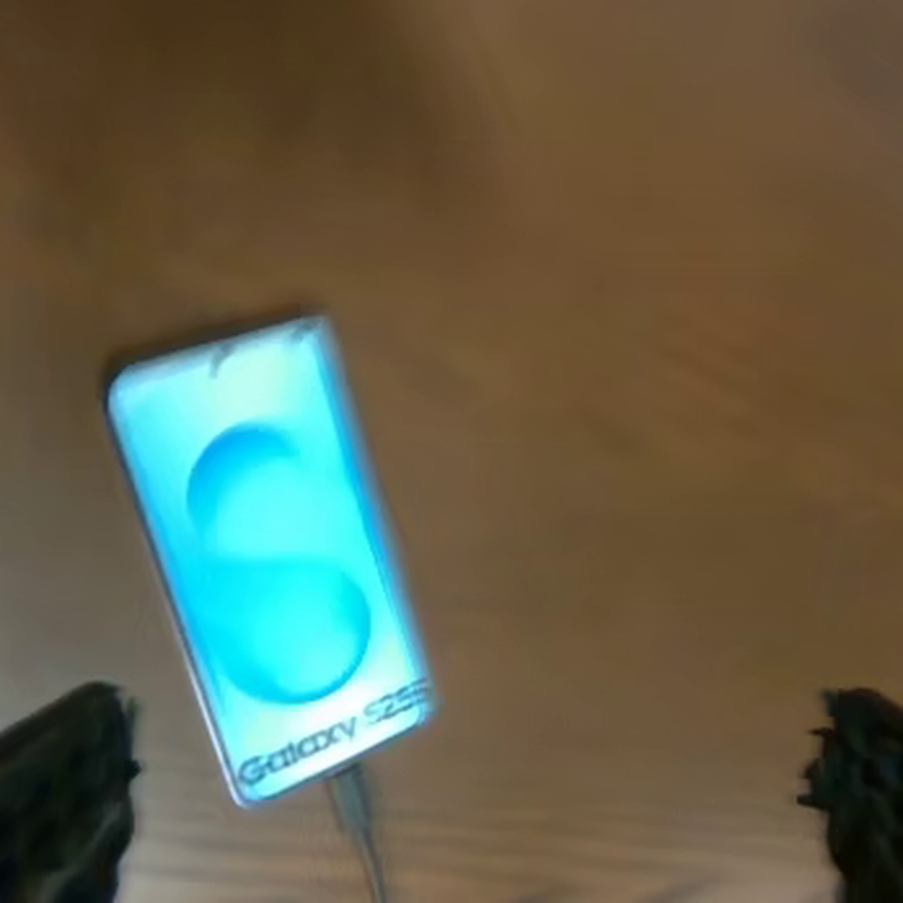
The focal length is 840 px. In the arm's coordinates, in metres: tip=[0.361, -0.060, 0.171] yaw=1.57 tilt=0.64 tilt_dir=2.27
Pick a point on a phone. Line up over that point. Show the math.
Phone: pixel (234, 423)
Going straight down, the gripper lands at: (170, 513)
Gap right in the picture ≈ 0.019 m
Gap up in the picture ≈ 0.027 m
Picture right, in the arm's axes = (cos(yaw), sin(yaw)) = (cos(1.57), sin(1.57)) = (0.001, 1.000)
Picture up, in the arm's axes = (-sin(yaw), cos(yaw)) = (-1.000, 0.001)
Move = gap right × picture right + gap up × picture up = 0.019 × (0.001, 1.000) + 0.027 × (-1.000, 0.001) = (-0.027, 0.019) m
New position = tip + move = (0.361, -0.060) + (-0.027, 0.019) = (0.334, -0.041) m
Distance to move = √((-0.027)² + 0.019²) = 0.033 m
Lined up before moving (within 0.02 m)? 0.033 ≥ 0.02, so no
